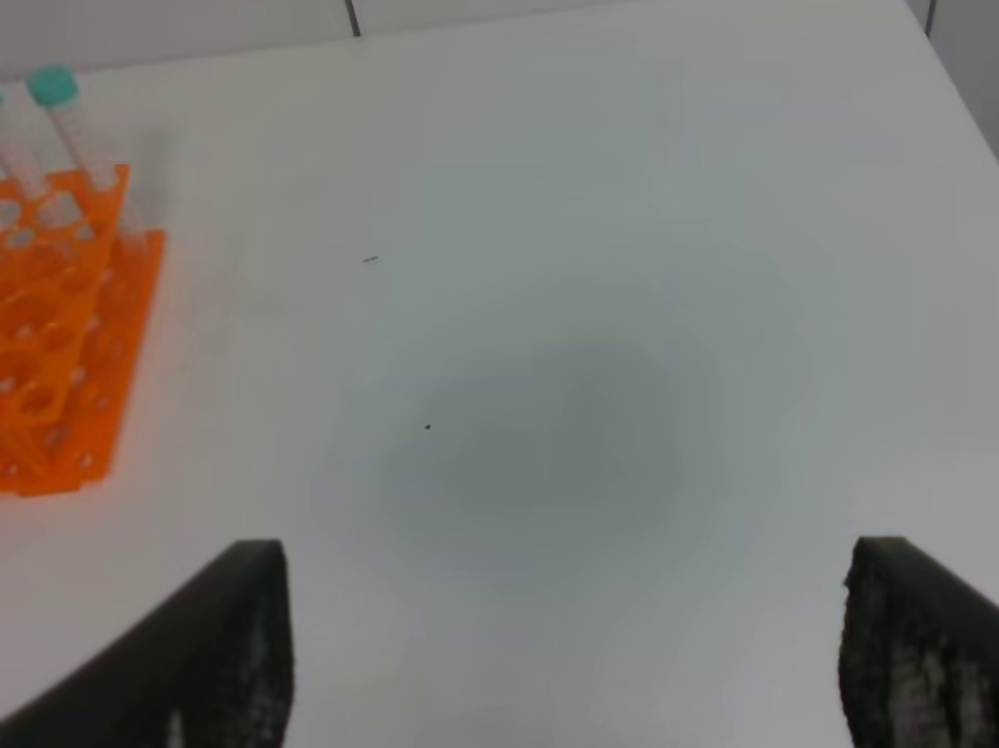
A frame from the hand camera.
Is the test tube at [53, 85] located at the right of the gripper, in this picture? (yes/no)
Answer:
No.
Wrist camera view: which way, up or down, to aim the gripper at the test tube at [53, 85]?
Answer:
Up.
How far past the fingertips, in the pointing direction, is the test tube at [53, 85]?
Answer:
0.384m.
